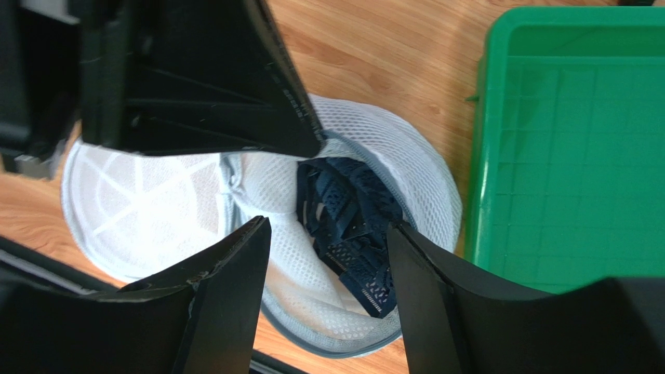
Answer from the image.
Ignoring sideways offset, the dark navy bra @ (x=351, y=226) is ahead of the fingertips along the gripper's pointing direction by 2.4 centimeters.
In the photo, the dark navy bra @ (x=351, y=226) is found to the right of the gripper.
